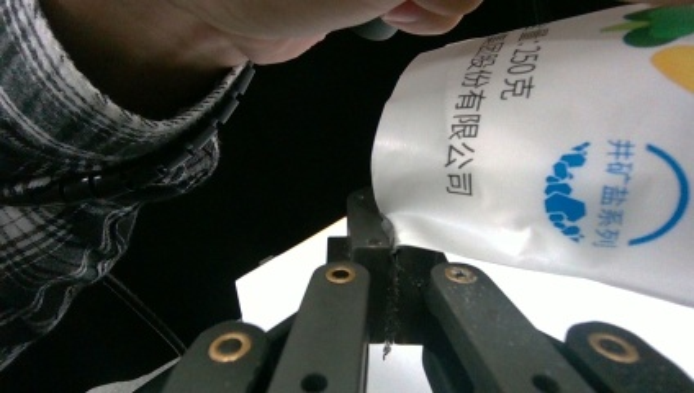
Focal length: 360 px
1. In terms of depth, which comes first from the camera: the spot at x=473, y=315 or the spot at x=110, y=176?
spot at x=473, y=315
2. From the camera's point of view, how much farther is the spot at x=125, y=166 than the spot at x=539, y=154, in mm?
82
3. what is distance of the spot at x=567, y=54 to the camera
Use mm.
69
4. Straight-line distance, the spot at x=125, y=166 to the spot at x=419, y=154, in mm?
130
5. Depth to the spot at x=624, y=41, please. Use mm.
64
